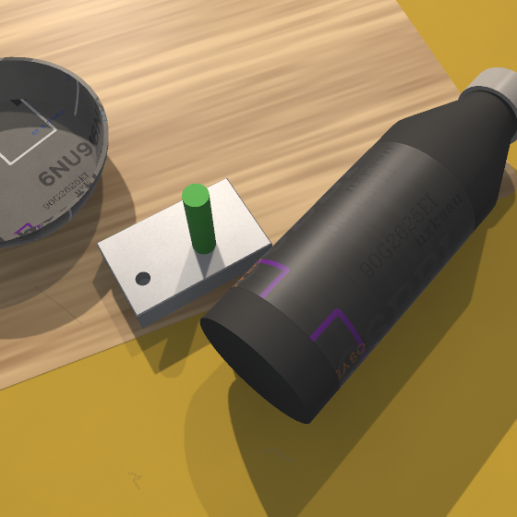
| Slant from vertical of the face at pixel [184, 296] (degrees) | 1 |
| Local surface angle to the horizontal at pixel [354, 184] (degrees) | 36 |
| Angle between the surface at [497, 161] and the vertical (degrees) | 38 |
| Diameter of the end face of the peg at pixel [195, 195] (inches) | 0.4 |
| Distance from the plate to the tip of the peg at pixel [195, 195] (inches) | 1.5 |
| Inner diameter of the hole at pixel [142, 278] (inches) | 0.2 |
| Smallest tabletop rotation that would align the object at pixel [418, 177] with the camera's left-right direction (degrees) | 48 |
